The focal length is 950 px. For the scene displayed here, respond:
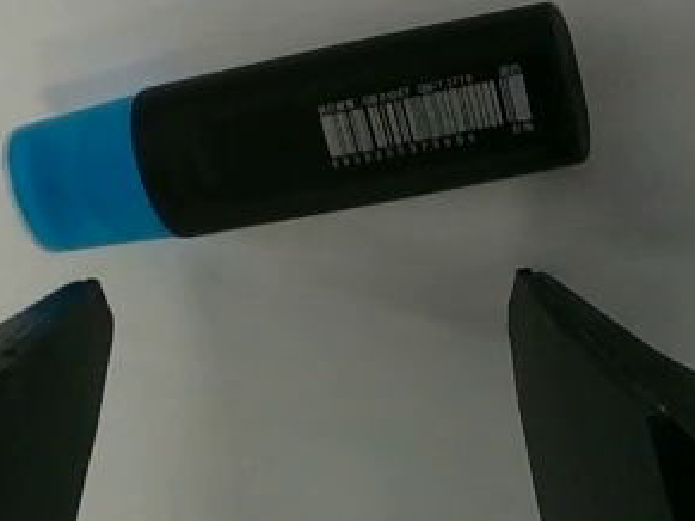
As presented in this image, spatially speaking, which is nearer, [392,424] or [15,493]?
[15,493]

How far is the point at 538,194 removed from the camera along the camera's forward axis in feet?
0.487

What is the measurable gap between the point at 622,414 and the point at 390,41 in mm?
69

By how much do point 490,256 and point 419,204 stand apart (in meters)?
0.015

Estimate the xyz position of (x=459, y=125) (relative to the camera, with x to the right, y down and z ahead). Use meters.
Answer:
(0.016, -0.020, 0.137)

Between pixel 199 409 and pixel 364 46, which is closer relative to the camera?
pixel 364 46

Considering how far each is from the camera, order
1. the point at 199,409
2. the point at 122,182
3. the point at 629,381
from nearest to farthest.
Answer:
the point at 629,381, the point at 122,182, the point at 199,409

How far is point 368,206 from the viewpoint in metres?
0.162

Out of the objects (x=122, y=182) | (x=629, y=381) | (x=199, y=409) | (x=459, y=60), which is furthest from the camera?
(x=199, y=409)

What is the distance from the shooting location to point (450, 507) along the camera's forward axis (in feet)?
0.587

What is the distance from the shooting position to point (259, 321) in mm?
181

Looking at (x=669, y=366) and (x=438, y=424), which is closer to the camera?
(x=669, y=366)

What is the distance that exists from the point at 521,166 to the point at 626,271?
2.5 centimetres

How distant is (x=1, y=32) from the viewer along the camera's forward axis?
0.593ft

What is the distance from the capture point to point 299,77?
0.145 m

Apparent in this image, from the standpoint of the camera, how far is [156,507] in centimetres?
21.3

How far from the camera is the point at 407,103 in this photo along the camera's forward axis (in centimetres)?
13.9

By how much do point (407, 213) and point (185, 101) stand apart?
41mm

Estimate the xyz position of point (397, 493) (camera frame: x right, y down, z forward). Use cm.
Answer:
(0.9, 4.4, 18.3)

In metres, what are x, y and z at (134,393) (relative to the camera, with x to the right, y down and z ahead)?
(-0.045, 0.028, 0.202)

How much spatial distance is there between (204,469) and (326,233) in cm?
6.5

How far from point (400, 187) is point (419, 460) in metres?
0.058

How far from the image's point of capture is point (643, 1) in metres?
0.130
